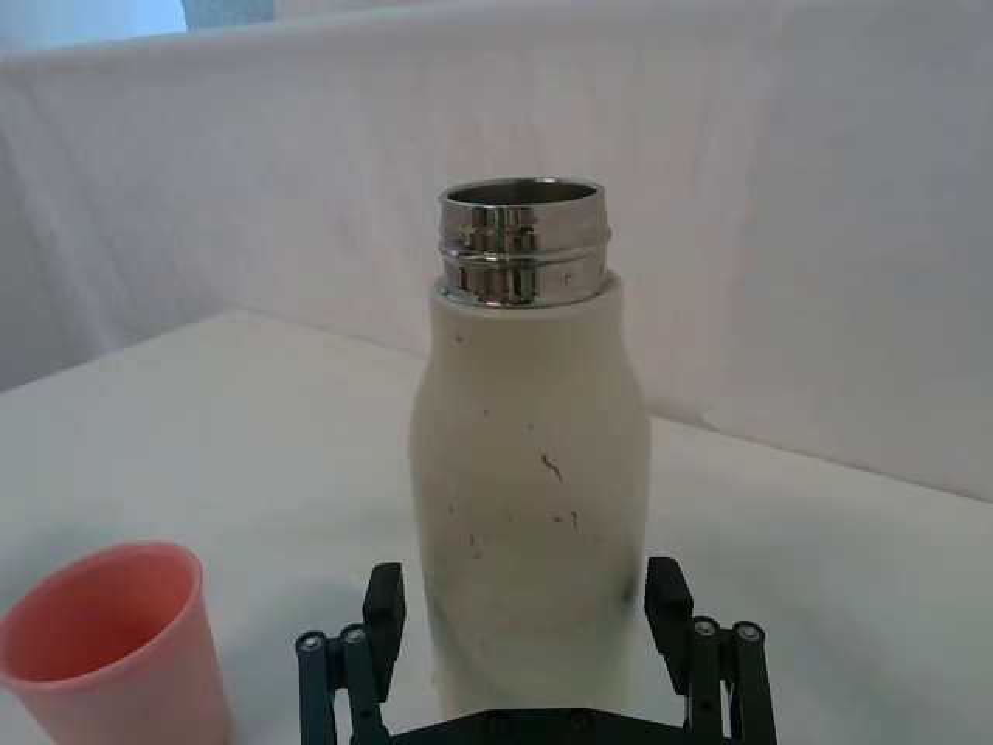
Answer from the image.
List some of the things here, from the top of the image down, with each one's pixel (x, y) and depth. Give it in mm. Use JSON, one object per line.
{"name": "white fabric curtain", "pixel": [801, 193], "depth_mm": 363}
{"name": "white bottle", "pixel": [529, 432], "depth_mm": 137}
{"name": "pink cup", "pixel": [115, 646], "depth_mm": 254}

